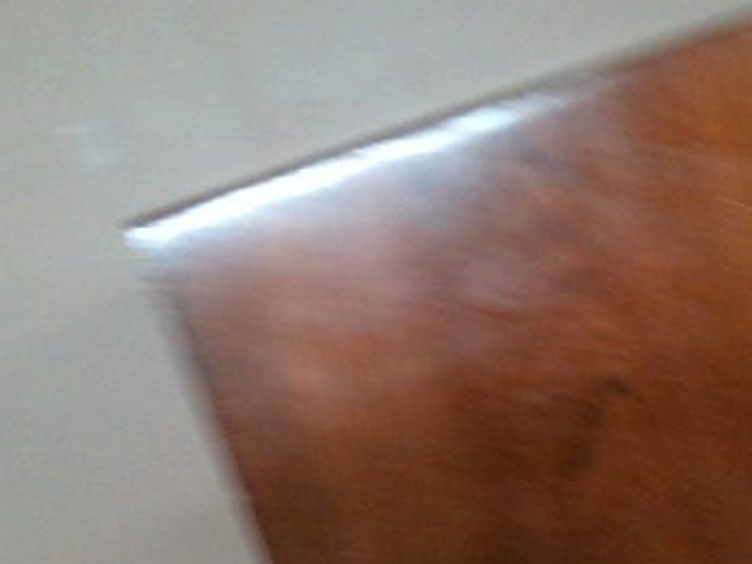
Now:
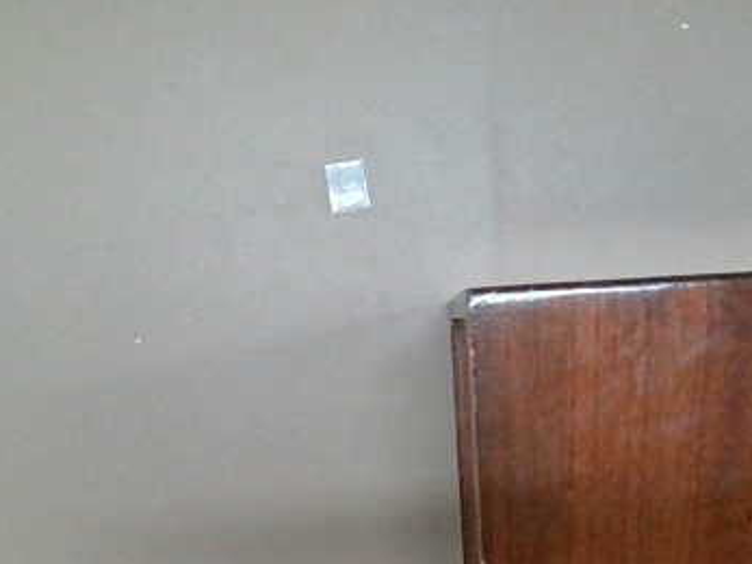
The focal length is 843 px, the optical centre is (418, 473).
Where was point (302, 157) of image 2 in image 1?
[41, 130]
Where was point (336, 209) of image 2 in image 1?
[94, 174]
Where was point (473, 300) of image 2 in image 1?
[140, 231]
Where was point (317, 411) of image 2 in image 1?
[136, 382]
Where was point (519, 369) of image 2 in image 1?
[208, 290]
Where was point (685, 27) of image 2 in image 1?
out of view
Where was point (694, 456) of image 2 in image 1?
[416, 331]
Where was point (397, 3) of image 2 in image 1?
out of view
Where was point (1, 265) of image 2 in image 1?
out of view
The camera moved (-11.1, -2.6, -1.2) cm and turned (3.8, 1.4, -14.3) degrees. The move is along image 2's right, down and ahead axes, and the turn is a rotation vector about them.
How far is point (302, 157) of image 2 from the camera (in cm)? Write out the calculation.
Match in image 1: (41, 130)
Lens distortion: small
Corrected for the turn = (41, 130) rotated by (-3.8, -1.4, 14.3) degrees = (115, 107)
Shift in x = 115 − 302 = -187 px
Pixels from centre = 115 − 418 = -303 px
Depth = (focal length × move right − pixels from centre × move ahead) / shift = (843 × (-11.1) − (-303) × (-1.2)) / (-187) = (-9357.3 − 363.6) / (-187) = -9720.9 / (-187) = 52.0 cm
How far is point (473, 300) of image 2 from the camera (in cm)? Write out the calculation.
Match in image 1: (140, 231)
Lens distortion: small
Corrected for the turn = (140, 231) rotated by (-3.8, -1.4, 14.3) degrees = (184, 226)
Shift in x = 184 − 473 = -289 px
Pixels from centre = 184 − 418 = -234 px
Depth = (focal length × move right − pixels from centre × move ahead) / shift = (843 × (-11.1) − (-234) × (-1.2)) / (-289) = (-9357.3 − 280.8) / (-289) = -9638.1 / (-289) = 33.3 cm
